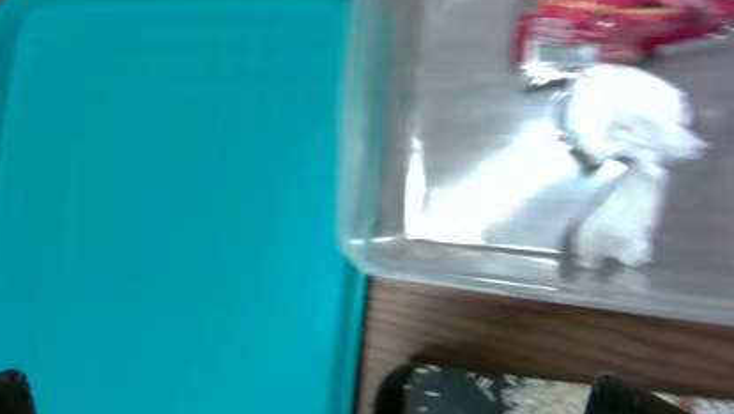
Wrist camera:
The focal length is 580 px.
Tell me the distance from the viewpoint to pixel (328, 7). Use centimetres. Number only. 35.0
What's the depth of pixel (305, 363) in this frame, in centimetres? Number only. 34.2
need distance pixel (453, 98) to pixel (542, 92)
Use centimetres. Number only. 4.6
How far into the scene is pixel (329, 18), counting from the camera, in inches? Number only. 13.8
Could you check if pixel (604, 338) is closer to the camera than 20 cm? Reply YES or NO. NO
